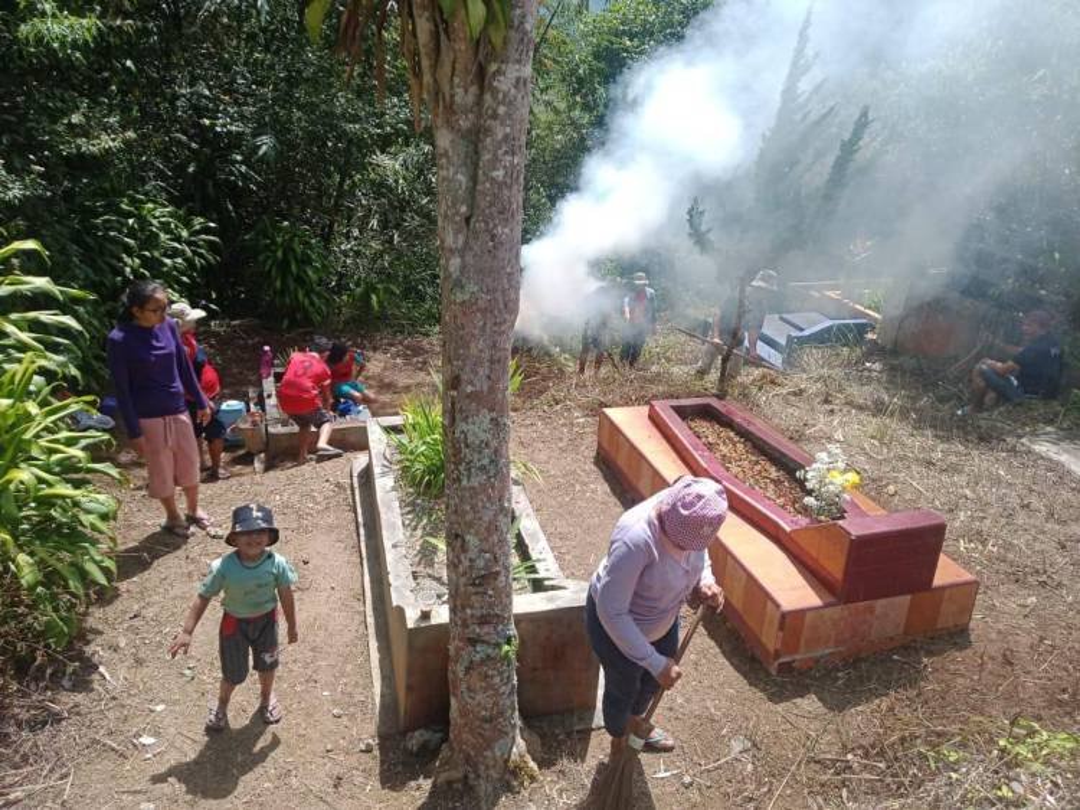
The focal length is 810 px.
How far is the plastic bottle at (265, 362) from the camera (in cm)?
825.0
